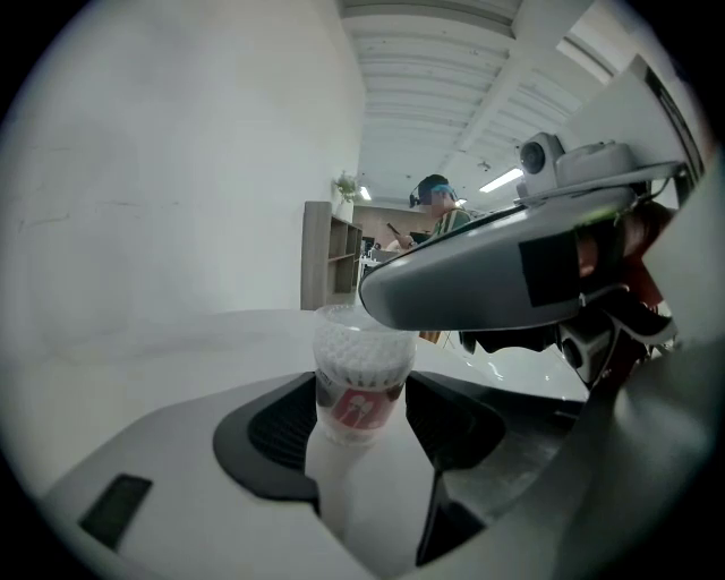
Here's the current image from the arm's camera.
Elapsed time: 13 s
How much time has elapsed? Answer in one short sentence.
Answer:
13 seconds have elapsed.
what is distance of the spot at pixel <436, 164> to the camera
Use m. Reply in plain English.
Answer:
As far as I can tell, the spot at pixel <436, 164> is 2.806 m from the camera.
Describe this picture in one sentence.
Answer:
A gripper with black fingers is around a clear container with a red and white label on a white surface, with another robotic device to the right and a person and a shelf in the background.
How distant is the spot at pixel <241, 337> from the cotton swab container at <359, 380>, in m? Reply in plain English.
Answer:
The segment joining the cotton swab container at <359, 380> and the spot at pixel <241, 337> has a length of 0.193 m.
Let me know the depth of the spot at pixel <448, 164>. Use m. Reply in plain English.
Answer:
The distance from the camera to the spot at pixel <448, 164> comes out to 2.615 m.
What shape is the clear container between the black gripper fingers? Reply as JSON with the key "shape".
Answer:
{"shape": "cylindrical"}
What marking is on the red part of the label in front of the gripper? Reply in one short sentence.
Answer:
It has a white design printed on it.
